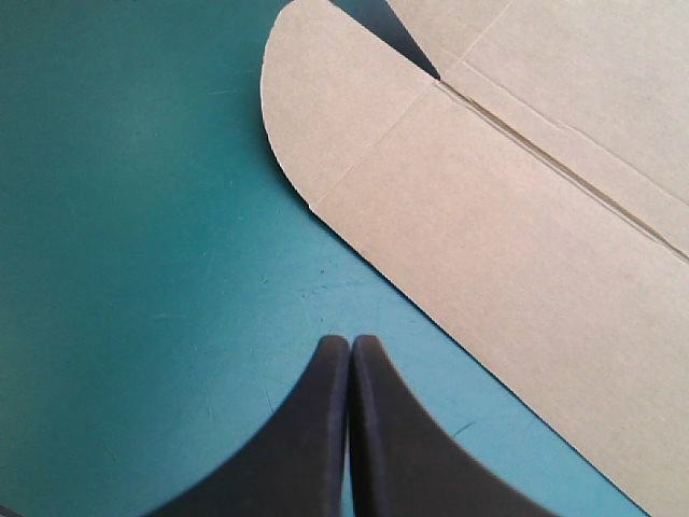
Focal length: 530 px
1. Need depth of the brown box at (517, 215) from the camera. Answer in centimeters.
28.3 cm
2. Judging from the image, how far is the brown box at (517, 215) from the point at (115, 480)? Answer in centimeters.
22.3 cm
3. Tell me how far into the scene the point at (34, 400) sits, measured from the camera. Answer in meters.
0.225 m
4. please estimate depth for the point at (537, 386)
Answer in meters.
0.241 m
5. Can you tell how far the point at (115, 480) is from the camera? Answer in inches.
8.4 in
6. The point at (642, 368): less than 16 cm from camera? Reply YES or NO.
NO
